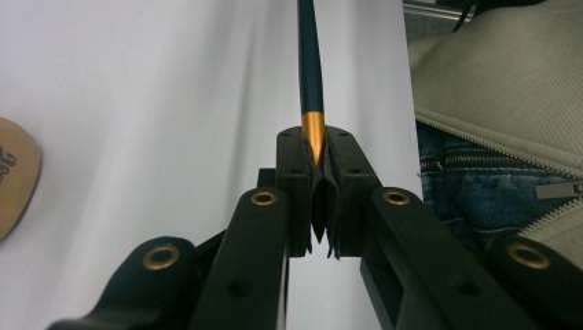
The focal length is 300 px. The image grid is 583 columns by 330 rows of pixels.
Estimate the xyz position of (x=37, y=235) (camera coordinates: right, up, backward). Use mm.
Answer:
(-154, -43, -179)

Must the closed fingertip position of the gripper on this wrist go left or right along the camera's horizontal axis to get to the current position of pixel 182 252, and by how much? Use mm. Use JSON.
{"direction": "left", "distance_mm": 32}

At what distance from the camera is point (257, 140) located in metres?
0.214

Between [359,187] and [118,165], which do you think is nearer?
[359,187]

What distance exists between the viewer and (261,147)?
0.213 m

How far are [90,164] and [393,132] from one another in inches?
8.47

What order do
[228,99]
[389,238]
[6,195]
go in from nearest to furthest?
[389,238] < [6,195] < [228,99]

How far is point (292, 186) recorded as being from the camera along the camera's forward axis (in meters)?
0.080

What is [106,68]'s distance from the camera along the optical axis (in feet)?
0.755

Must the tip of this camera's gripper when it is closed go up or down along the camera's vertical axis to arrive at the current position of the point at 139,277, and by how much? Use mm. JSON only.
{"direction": "down", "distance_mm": 19}

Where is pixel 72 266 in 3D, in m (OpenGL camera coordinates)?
(-0.129, -0.059, -0.174)

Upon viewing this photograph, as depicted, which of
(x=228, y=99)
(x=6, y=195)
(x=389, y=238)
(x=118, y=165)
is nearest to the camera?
(x=389, y=238)

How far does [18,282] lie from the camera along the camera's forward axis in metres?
0.169

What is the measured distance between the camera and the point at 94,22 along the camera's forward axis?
0.247 m

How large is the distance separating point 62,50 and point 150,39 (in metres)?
0.067

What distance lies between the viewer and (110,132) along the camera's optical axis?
20.9cm

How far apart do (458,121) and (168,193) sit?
0.717 feet

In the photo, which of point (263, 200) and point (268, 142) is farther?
point (268, 142)

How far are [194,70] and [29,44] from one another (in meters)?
0.132

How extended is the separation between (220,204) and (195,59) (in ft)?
0.402

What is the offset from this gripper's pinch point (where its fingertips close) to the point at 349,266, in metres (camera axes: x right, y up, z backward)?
(0.026, -0.061, -0.073)

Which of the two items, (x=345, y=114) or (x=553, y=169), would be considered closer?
(x=553, y=169)

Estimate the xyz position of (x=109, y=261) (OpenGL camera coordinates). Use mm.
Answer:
(-108, -58, -176)

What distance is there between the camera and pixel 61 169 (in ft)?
0.644

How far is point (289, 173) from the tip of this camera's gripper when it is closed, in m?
0.034

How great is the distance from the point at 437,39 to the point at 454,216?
19.4 centimetres

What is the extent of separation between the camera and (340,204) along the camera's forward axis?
3.19 inches
